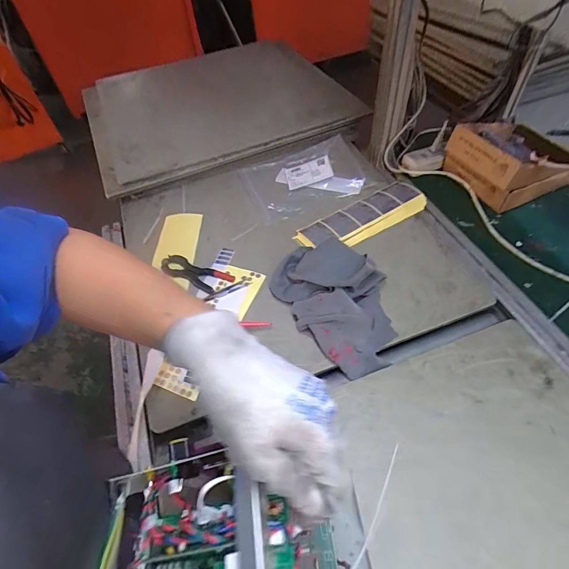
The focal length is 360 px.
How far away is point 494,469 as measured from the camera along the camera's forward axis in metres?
0.461

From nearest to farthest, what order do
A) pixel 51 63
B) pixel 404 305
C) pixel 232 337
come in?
1. pixel 232 337
2. pixel 404 305
3. pixel 51 63

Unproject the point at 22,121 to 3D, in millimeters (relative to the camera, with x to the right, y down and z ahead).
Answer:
(-1467, -911, 1995)

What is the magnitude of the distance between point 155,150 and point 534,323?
0.865 m

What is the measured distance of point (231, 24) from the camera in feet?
6.584

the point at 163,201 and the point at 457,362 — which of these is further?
the point at 163,201

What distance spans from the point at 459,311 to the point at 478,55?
140.3 centimetres

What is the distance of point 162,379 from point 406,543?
1.297ft

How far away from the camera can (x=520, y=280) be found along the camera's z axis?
0.655m

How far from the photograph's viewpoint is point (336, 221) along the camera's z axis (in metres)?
0.744

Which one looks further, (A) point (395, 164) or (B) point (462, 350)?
(A) point (395, 164)

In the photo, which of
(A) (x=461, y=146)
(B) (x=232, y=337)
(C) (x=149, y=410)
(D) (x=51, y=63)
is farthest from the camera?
(D) (x=51, y=63)

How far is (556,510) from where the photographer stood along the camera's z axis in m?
0.427

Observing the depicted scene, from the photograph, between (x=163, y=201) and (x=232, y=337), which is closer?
(x=232, y=337)

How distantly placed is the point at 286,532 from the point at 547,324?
1.853 feet

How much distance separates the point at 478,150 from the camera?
0.755m

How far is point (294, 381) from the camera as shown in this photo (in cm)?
23.0

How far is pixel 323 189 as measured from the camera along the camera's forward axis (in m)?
0.821

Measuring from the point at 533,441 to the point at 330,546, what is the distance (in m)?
0.337

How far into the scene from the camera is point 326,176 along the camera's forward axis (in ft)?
2.675

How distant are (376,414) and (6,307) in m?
0.453

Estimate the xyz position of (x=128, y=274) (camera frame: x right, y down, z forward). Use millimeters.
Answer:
(-122, -8, 279)

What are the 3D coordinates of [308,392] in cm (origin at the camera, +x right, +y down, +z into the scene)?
(1.5, 6.9, 22.8)
